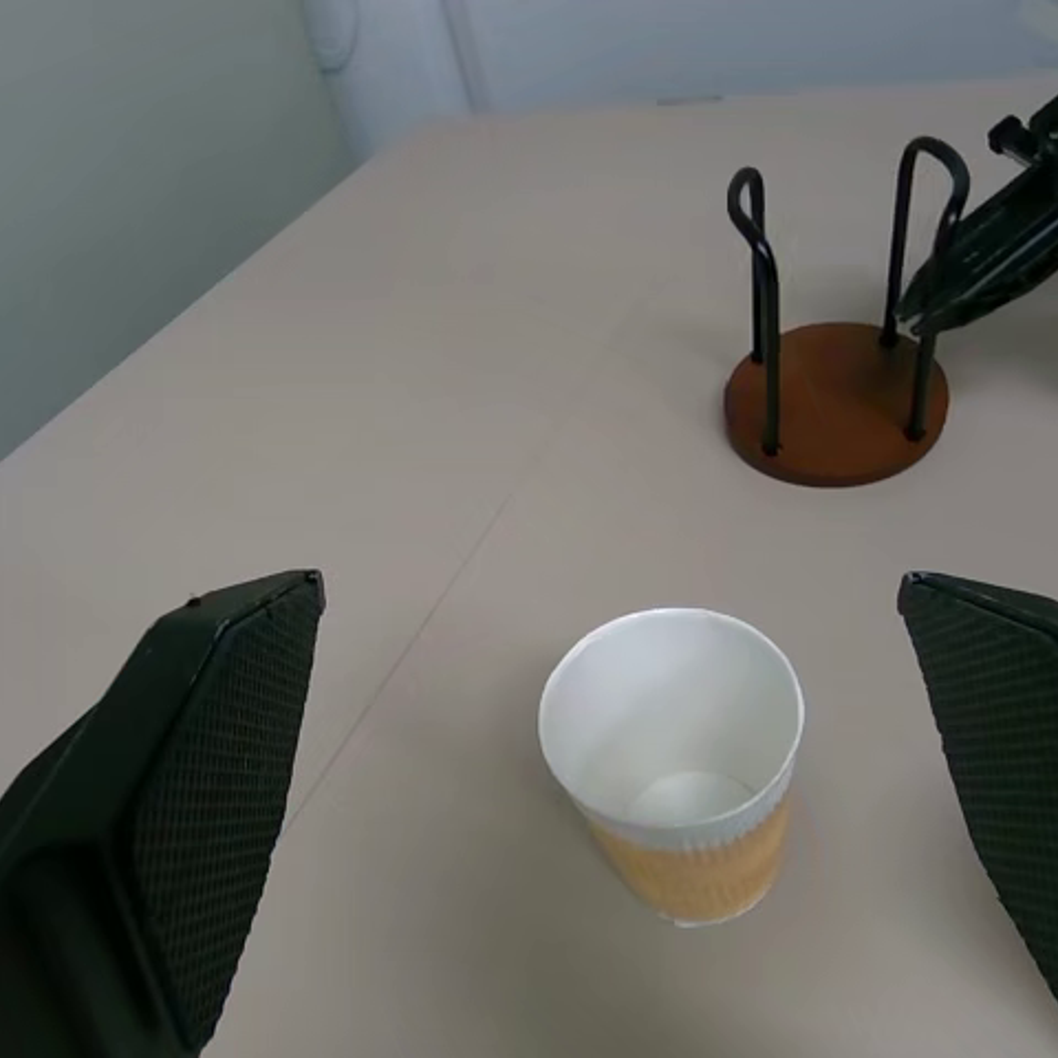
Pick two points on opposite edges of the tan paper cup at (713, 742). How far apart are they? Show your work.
True size ≈ 6.6 cm
Edges: (590, 823), (799, 686)
Size in pixels = √((799 − 590)² + (823 − 686)²) = 250 px
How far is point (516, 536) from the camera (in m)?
0.413
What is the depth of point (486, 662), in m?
0.368
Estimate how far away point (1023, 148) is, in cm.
33.0
